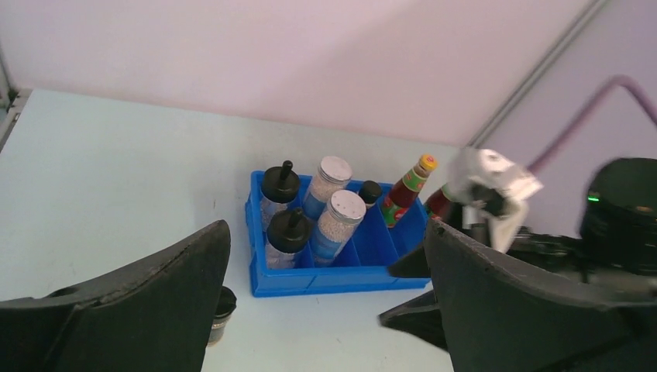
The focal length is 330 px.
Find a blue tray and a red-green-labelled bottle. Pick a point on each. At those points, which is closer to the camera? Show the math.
Blue tray: at (356, 274), depth ≈ 52.3 cm
Red-green-labelled bottle: at (400, 198), depth ≈ 63.6 cm
Compare the depths: 52.3 < 63.6
Answer: blue tray
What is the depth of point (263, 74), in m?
0.729
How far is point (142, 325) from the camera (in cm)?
7.7
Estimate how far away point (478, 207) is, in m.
0.224
